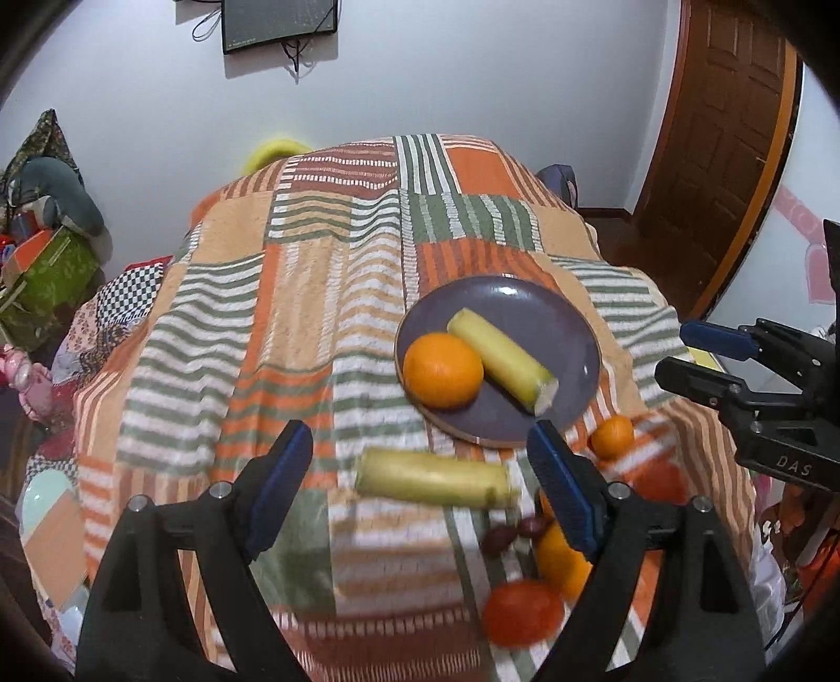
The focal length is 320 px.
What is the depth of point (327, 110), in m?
0.944
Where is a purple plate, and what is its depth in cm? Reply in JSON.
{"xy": [535, 316], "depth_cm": 32.1}
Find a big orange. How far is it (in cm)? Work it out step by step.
Pixel: (441, 370)
Opposite edges: (402, 370), (483, 370)
Span in the image = 483 − 402 = 81 px
Physical span ≈ 6.2 cm
Distance = focal length × physical span / span in the image = 320 × 6.2 / 81 = 24.5 cm
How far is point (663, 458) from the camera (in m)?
0.214
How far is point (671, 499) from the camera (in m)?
0.162
